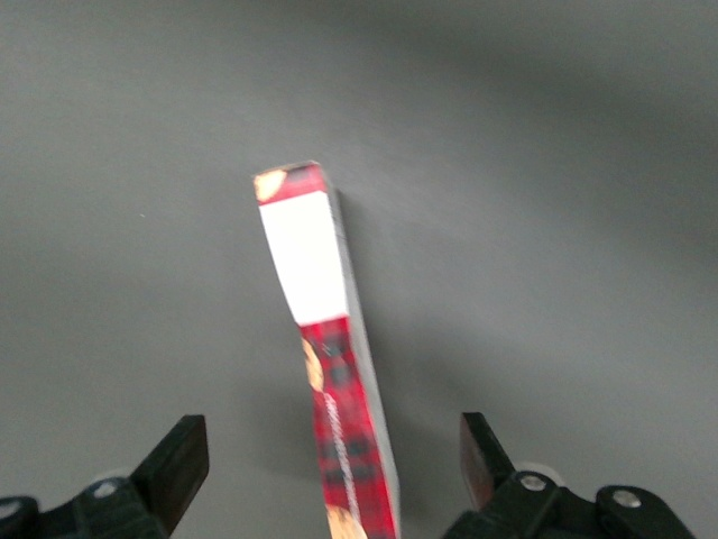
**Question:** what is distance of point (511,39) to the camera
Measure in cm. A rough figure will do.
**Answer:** 32 cm

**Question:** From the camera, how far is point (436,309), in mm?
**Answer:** 334 mm

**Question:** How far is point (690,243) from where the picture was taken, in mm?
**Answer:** 312 mm

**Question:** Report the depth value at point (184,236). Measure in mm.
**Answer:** 355 mm

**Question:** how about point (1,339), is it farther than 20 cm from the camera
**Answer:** Yes

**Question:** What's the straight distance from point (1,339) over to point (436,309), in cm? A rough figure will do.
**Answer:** 38 cm

